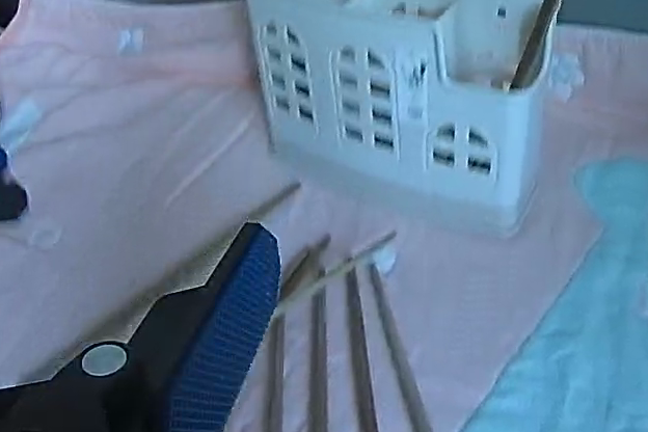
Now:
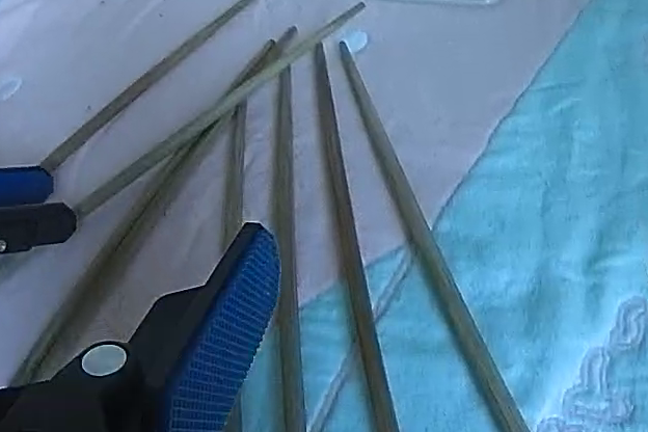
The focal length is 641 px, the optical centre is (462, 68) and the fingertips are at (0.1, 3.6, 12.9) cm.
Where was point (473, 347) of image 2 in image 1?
out of view
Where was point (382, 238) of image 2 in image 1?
out of view
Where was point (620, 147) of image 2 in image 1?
[606, 398]
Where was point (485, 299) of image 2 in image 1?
out of view
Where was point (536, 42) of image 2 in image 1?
[545, 281]
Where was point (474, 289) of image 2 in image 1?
out of view
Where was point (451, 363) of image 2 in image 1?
out of view
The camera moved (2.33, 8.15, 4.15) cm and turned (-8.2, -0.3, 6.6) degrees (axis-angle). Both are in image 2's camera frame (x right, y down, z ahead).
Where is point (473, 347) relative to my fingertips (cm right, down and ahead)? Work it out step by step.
Match in image 1: out of view, so can't triangulate
Estimated depth ≈ 20.1 cm
Right of the camera ≈ 0.4 cm
Down from the camera ≈ 9.4 cm
From the fingertips = (right, down, depth) - fingertips = (0.4, 9.4, 20.1) - (0.1, 3.6, 12.9) = (0.3, 5.8, 7.2) cm
If I closed now, would that point be between the fingertips? no
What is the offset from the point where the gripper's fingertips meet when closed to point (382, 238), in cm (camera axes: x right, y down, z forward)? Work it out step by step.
Match in image 1: out of view, so can't triangulate
Estimated depth ≈ 24.2 cm
Right of the camera ≈ -3.1 cm
Down from the camera ≈ 6.6 cm
From the fingertips = (right, down, depth) - fingertips = (-3.1, 6.6, 24.2) - (0.1, 3.6, 12.9) = (-3.2, 3.0, 11.3) cm
If I closed now, would that point be between the fingertips? no
